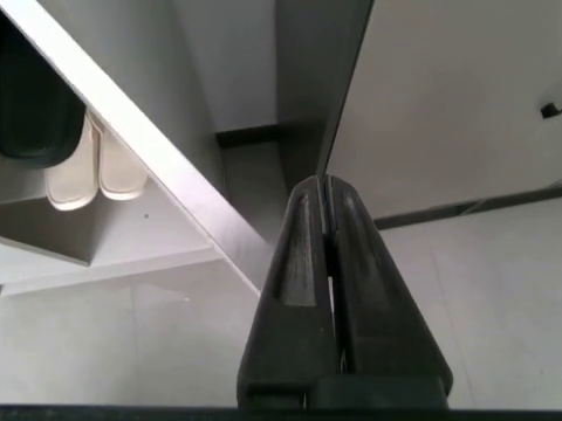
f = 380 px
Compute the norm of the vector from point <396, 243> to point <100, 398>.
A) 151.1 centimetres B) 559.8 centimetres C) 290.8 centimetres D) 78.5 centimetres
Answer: D
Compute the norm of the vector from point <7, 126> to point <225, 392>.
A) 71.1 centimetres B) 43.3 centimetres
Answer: A
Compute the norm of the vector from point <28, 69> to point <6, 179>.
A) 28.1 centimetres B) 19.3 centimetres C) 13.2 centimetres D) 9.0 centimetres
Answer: A
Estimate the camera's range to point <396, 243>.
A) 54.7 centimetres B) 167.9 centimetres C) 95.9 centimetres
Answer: C
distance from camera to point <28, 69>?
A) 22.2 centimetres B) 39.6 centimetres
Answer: B
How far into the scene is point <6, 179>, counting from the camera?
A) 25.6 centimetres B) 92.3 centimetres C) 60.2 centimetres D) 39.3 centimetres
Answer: C
